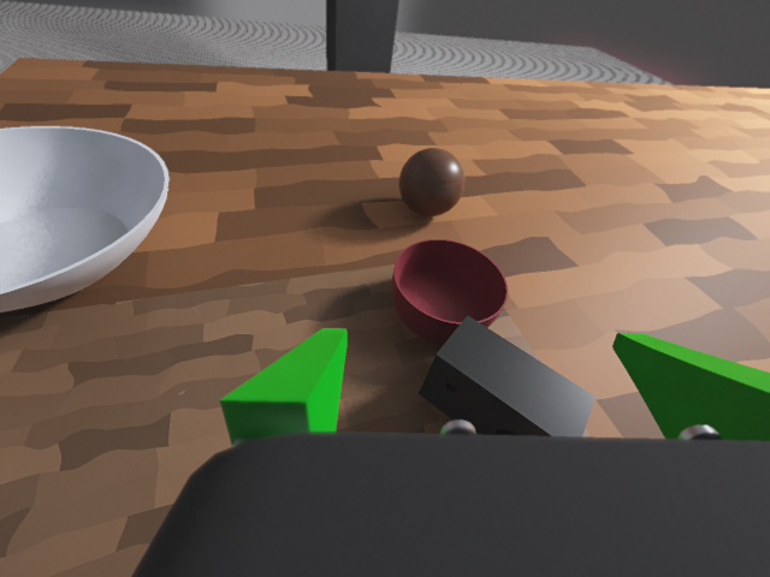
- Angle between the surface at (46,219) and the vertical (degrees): 90
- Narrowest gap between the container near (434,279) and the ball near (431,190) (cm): 5.6
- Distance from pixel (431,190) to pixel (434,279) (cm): 8.3
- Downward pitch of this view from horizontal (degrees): 48
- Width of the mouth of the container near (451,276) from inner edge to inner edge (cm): 8.0
